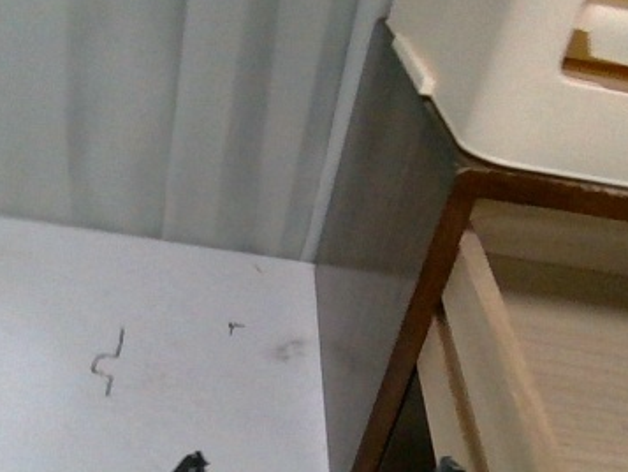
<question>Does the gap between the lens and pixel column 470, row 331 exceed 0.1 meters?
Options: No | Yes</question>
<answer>Yes</answer>
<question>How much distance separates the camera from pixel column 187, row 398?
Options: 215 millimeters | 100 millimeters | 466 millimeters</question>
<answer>466 millimeters</answer>
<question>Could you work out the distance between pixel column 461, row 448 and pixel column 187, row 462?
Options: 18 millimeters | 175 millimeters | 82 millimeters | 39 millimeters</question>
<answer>175 millimeters</answer>
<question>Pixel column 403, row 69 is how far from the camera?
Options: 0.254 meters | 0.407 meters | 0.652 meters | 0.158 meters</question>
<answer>0.407 meters</answer>
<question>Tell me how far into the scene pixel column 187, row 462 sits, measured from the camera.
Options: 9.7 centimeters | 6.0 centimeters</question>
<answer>9.7 centimeters</answer>
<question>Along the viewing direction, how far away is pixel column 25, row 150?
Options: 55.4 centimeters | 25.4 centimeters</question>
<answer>55.4 centimeters</answer>
